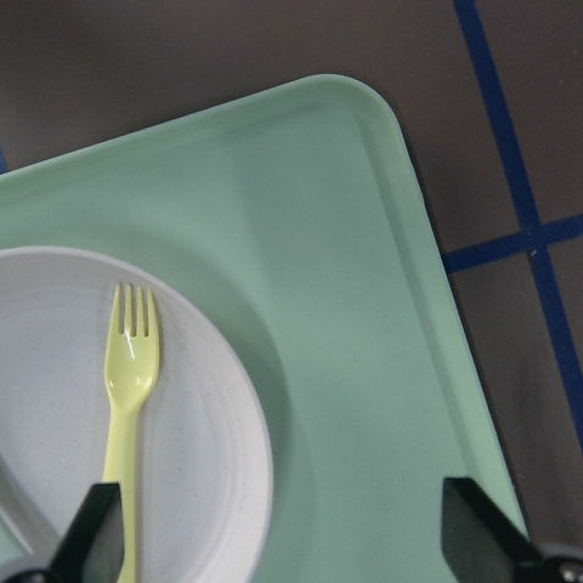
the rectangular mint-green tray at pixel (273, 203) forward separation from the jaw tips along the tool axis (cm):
11.8
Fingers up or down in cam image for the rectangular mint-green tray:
up
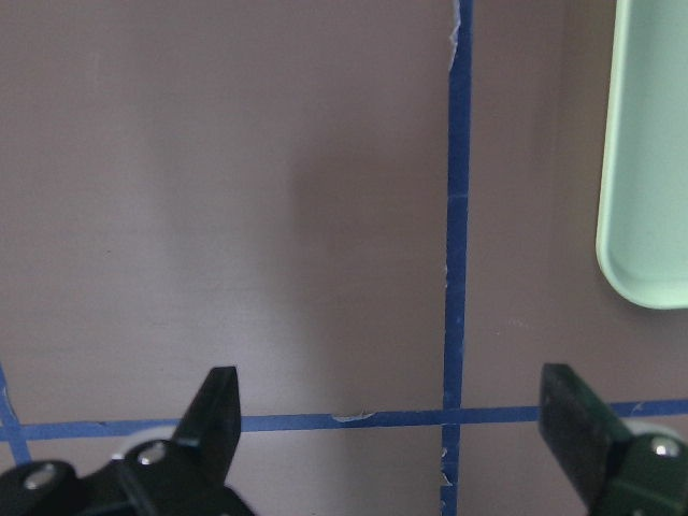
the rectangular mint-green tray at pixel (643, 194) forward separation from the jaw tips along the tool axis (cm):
8.3
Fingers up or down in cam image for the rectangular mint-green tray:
up
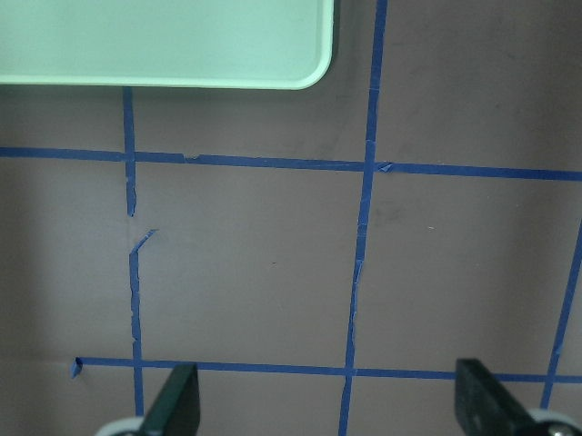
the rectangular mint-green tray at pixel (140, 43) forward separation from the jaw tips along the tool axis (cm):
25.6
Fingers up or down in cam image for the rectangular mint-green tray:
up
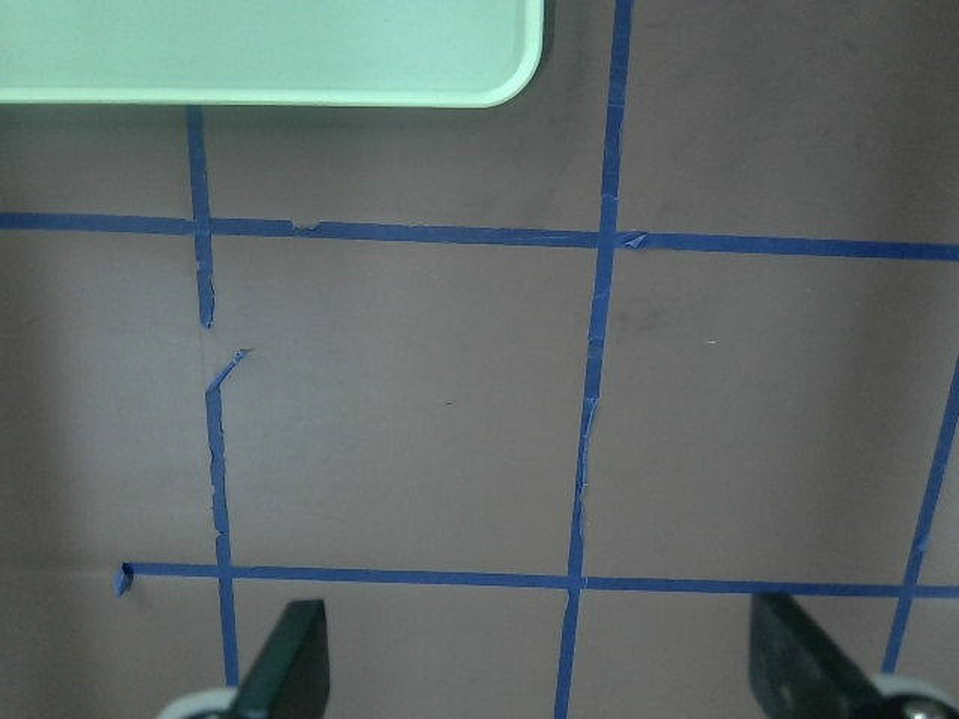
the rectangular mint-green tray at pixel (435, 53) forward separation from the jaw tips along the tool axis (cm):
24.6
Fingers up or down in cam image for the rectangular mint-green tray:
up
